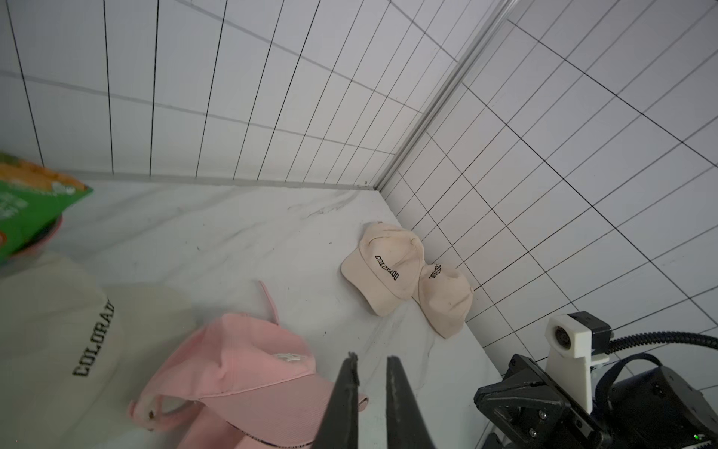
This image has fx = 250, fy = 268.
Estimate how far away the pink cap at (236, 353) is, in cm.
29.3
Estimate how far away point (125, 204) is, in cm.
42.2
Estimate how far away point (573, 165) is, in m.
0.58
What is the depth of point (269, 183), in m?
0.66
